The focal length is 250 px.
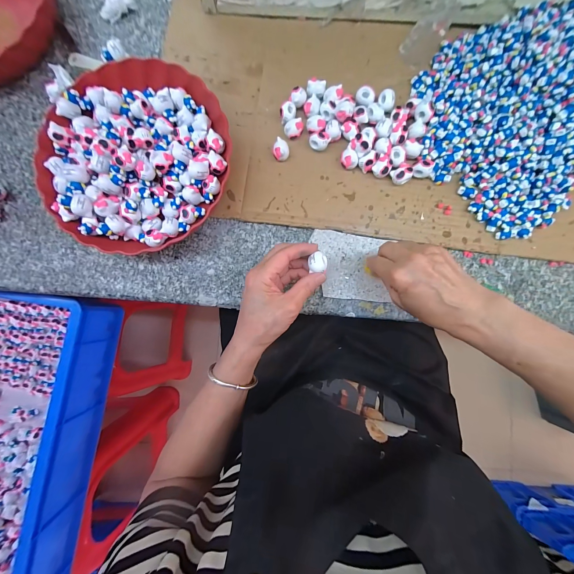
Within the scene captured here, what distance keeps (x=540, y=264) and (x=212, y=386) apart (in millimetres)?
459

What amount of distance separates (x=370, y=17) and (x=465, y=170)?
25.8 centimetres

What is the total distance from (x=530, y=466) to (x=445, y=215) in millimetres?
1198

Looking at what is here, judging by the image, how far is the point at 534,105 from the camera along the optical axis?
0.34m

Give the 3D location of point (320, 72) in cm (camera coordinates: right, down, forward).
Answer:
(4.9, -31.4, 37.1)

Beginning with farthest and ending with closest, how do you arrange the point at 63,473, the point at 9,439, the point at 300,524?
the point at 9,439
the point at 63,473
the point at 300,524

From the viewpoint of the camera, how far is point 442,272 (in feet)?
0.79

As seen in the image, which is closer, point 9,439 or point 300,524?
point 300,524

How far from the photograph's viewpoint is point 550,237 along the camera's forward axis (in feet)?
1.12

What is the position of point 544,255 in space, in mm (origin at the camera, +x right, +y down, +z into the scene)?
(350, -43, 345)

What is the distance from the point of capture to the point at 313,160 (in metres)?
0.35

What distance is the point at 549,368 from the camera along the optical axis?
21.3 centimetres

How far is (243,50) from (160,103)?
0.16 metres

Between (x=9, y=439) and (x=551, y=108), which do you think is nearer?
(x=551, y=108)

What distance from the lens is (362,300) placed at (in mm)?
345

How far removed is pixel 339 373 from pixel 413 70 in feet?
1.59

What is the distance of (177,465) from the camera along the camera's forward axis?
27.9 centimetres

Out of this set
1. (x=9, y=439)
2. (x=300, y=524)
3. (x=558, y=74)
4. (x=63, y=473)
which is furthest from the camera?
(x=9, y=439)

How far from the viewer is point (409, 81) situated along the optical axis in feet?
1.20

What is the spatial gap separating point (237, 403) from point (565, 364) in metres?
0.31

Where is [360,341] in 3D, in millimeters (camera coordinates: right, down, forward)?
(135, 101, 468)

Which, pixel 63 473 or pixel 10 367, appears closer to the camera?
pixel 63 473

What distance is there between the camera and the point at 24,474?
1.779 ft
